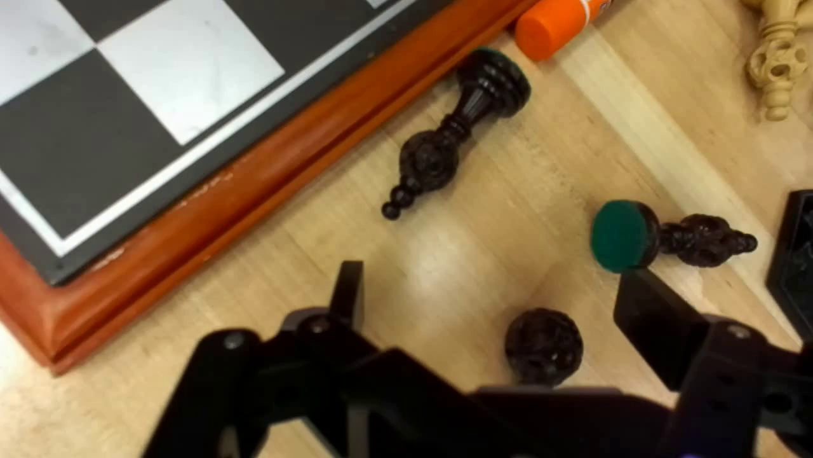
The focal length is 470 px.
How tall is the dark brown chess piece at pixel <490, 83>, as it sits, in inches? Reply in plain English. The dark brown chess piece at pixel <490, 83> rises 1.1 inches from the table.
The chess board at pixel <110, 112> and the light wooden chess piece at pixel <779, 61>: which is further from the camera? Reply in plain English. Of the two, the chess board at pixel <110, 112> and the light wooden chess piece at pixel <779, 61>, the farther is the light wooden chess piece.
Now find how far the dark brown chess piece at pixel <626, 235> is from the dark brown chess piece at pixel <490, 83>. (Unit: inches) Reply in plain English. A straight line from the dark brown chess piece at pixel <490, 83> to the dark brown chess piece at pixel <626, 235> would be 2.9 inches long.
